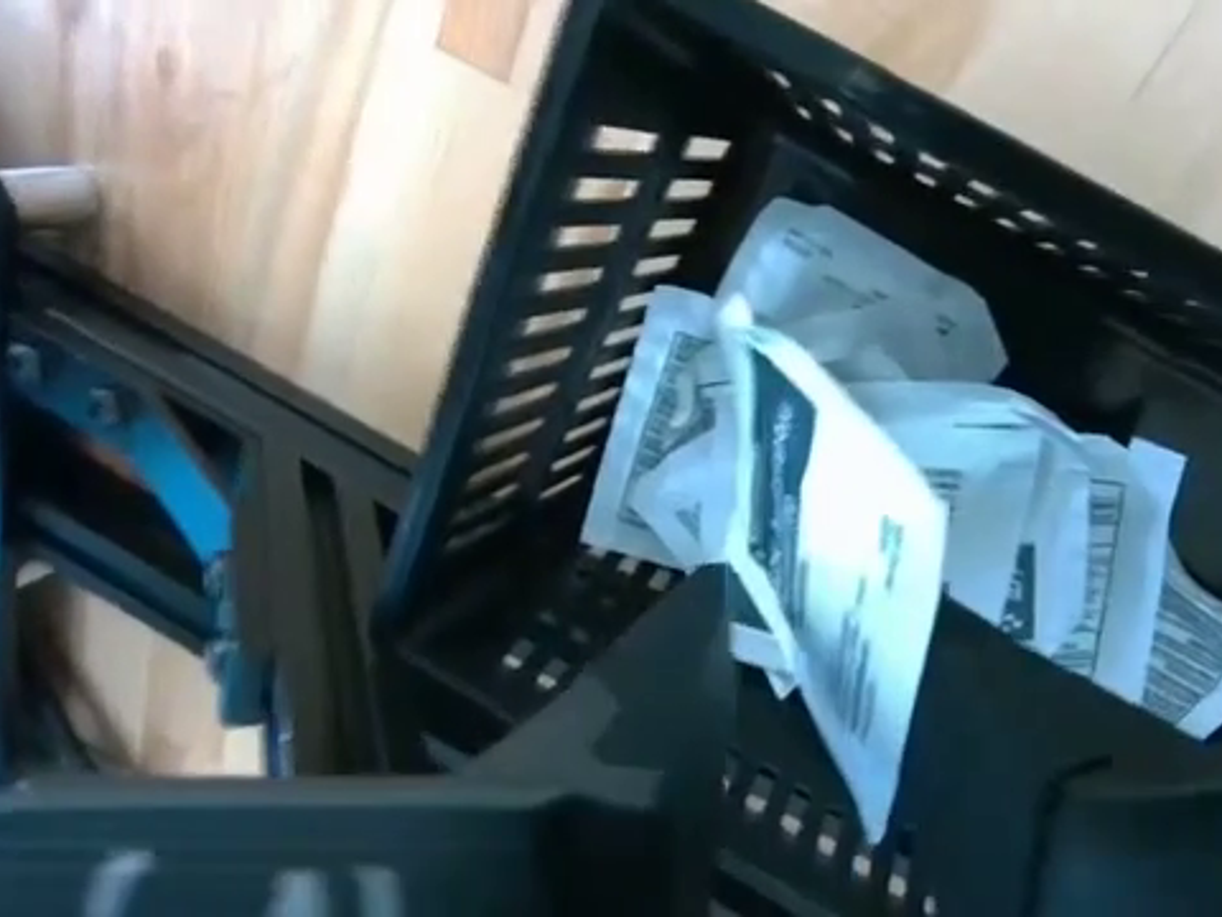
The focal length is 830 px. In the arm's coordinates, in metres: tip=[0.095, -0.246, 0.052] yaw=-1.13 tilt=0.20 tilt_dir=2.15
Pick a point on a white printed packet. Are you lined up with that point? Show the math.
White printed packet: at (841, 599)
Going straight down, the gripper lands at: (841, 462)
Gap right in the image ≈ 0.006 m
Gap up in the image ≈ 0.010 m, ignoring height (the point only appears below the landing spot because of the viewpoint)
Image right, in the arm's axes = (cos(yaw), sin(yaw)) = (cos(-1.13), sin(-1.13)) = (0.427, -0.904)
Image up, in the arm's axes = (-sin(yaw), cos(yaw)) = (0.904, 0.427)
Move = gap right × image right + gap up × image up = 0.006 × (0.427, -0.904) + 0.010 × (0.904, 0.427) = (0.012, -0.001) m
New position = tip + move = (0.095, -0.246) + (0.012, -0.001) = (0.107, -0.247) m
Distance to move = √(0.012² + (-0.001)²) = 0.012 m
Lined up (within 0.02 m)? 0.012 < 0.02, so yes
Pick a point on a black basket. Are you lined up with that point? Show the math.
Black basket: at (548, 281)
Going straight down, the gripper lands at: (841, 462)
Gap right in the image ≈ -0.037 m
Gap up in the image ≈ 0.041 m
Image right, in the arm's axes = (cos(yaw), sin(yaw)) = (cos(-1.13), sin(-1.13)) = (0.427, -0.904)
Image up, in the arm's axes = (-sin(yaw), cos(yaw)) = (0.904, 0.427)
Move = gap right × image right + gap up × image up = -0.037 × (0.427, -0.904) + 0.041 × (0.904, 0.427) = (0.021, 0.051) m
New position = tip + move = (0.095, -0.246) + (0.021, 0.051) = (0.116, -0.195) m
Distance to move = √(0.021² + 0.051²) = 0.055 m
Lined up (within 0.02 m)? 0.055 ≥ 0.02, so no
